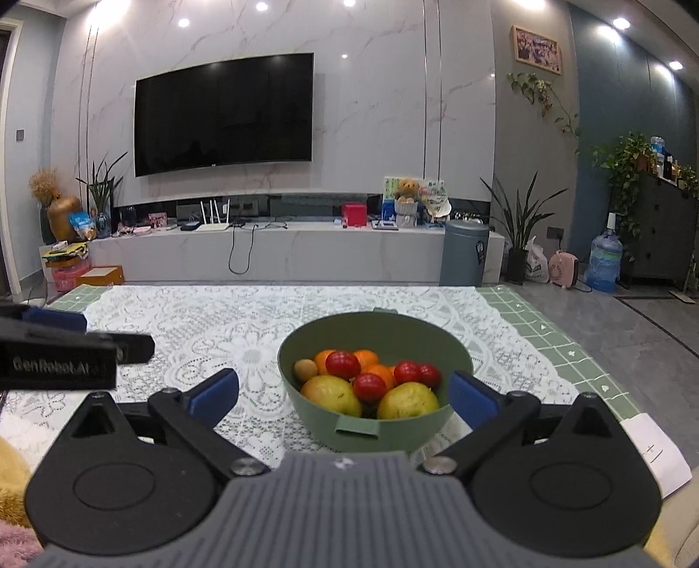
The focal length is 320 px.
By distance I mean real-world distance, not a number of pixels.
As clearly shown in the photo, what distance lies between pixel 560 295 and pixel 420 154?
1276 millimetres

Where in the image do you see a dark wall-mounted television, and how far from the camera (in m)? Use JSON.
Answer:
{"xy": [224, 114], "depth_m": 1.681}

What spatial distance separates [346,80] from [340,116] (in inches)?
9.89

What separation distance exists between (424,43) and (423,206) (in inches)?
44.07

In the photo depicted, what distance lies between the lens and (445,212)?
1.931 metres

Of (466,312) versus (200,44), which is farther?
(200,44)

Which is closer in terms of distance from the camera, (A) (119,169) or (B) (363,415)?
(B) (363,415)

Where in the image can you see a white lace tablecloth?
(245, 331)

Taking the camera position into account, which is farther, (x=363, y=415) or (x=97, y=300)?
(x=97, y=300)

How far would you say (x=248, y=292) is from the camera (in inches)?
26.60

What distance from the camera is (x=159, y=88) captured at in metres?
1.570

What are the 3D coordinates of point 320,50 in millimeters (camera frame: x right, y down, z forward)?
(-148, -1510, 1616)

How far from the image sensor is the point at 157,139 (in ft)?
5.588

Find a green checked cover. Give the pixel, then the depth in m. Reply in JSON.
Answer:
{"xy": [545, 323], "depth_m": 0.555}

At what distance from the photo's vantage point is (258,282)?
1.895 m

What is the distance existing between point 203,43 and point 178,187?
1026 millimetres

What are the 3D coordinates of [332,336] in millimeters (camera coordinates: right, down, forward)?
(-14, 51, 397)

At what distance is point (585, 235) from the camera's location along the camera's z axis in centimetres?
205.7

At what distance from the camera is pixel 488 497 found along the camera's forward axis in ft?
0.148

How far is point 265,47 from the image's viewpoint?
1589 mm
